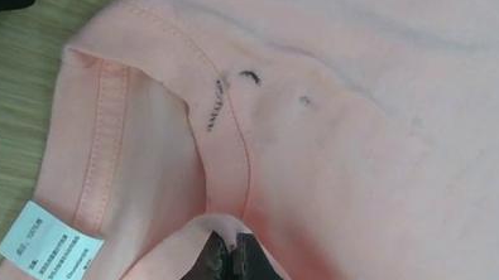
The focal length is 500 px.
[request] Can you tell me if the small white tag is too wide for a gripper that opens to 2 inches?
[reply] Nope.
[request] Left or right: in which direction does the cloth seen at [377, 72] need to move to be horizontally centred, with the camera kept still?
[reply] left
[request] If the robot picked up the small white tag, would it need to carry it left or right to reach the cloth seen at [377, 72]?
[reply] right
